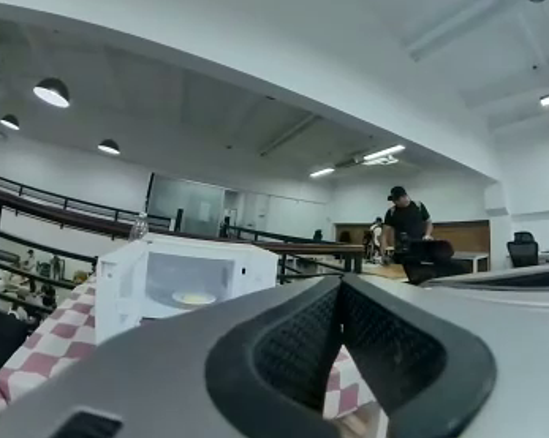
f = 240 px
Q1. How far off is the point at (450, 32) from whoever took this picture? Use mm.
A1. 1685 mm.

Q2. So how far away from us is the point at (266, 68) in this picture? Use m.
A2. Depth: 1.616 m.

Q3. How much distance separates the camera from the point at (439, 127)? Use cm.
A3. About 245.0 cm from the camera.

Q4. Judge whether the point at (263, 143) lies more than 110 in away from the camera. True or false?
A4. true

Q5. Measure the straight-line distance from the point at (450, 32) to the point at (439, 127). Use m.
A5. They're about 1.244 m apart.

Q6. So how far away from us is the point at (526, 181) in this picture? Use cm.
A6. The depth is 277.5 cm.

